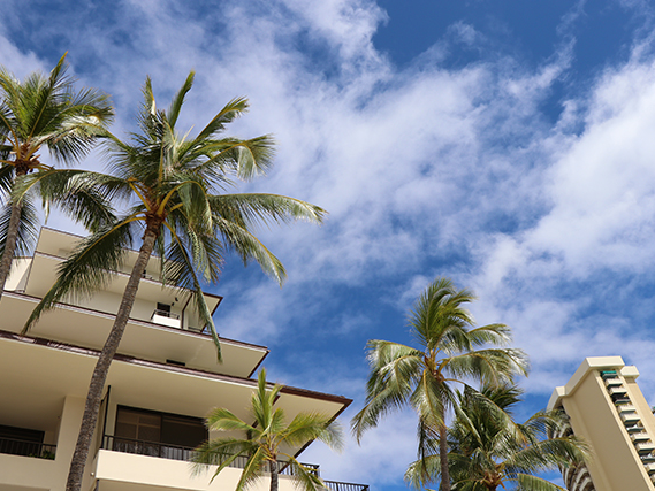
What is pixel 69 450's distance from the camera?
15145 millimetres

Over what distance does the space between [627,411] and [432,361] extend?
19.1m

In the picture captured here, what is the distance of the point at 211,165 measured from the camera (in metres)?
13.4

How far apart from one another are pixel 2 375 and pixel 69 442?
2.80m

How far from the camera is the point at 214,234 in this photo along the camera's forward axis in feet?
44.4

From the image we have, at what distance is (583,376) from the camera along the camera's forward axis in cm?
3226

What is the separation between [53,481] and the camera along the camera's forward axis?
1439 centimetres

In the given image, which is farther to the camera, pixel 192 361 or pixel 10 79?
pixel 192 361

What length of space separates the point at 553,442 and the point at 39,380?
17.3m

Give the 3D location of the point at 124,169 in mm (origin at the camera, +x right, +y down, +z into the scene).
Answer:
(-5080, -1904, 13223)

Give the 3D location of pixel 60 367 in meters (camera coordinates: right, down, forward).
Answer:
(-7.81, 3.57, 15.40)

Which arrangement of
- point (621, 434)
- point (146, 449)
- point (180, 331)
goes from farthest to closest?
point (621, 434) > point (180, 331) > point (146, 449)

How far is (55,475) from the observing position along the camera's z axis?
572 inches

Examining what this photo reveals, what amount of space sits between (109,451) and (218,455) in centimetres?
303

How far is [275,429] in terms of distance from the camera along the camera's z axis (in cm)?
1424

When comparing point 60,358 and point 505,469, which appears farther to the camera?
point 505,469

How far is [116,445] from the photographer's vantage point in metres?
16.0

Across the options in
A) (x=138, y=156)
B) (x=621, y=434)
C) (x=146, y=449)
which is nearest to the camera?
(x=138, y=156)

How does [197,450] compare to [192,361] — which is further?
[192,361]

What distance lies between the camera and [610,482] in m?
30.2

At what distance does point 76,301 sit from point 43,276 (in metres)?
1.84

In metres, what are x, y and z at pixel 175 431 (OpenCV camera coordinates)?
(-5.10, 6.25, 17.72)

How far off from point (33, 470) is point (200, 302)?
666 cm
